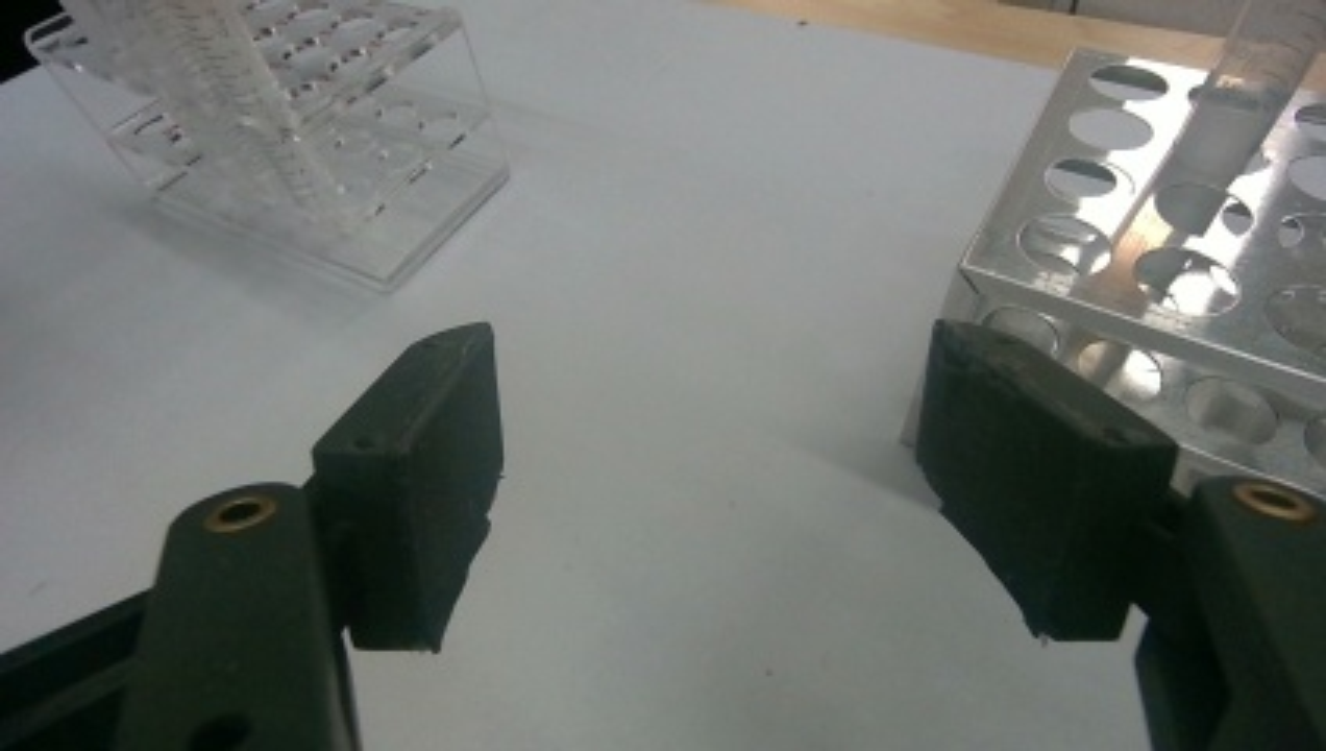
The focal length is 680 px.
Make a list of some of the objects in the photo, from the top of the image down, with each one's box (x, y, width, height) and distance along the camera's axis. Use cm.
clear test tube: [1113, 0, 213, 244]; 13.7 cm
clear test tube: [134, 0, 207, 222]; 22.7 cm
metal test tube rack: [941, 50, 385, 441]; 13.3 cm

